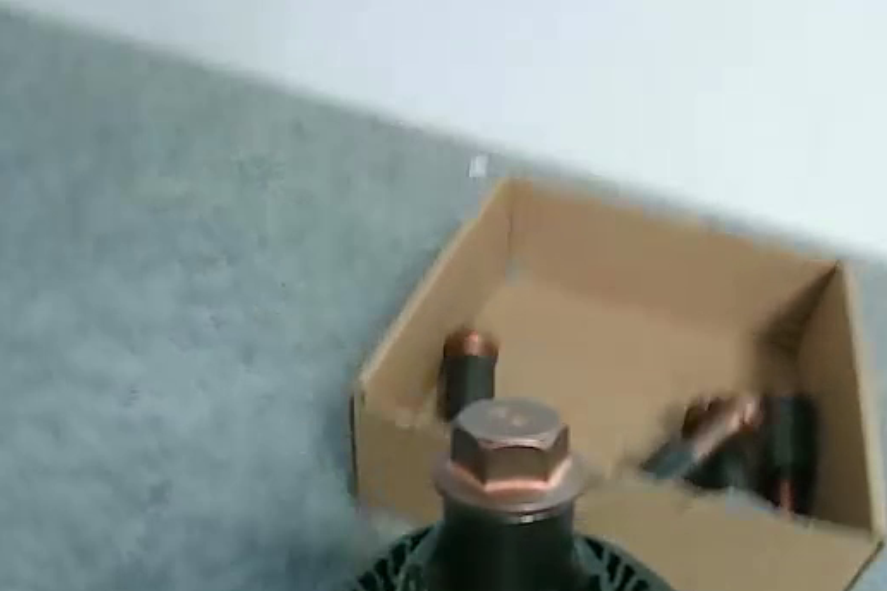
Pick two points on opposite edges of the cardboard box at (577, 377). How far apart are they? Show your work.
Actual size ~ 15.4 cm
Edges: (393, 322), (879, 468)
Size in the image = sqrt((879 - 393)**2 + (468 - 322)**2) = 507 px
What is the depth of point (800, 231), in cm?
45.3
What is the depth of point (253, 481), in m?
0.25
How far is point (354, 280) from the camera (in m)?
0.35
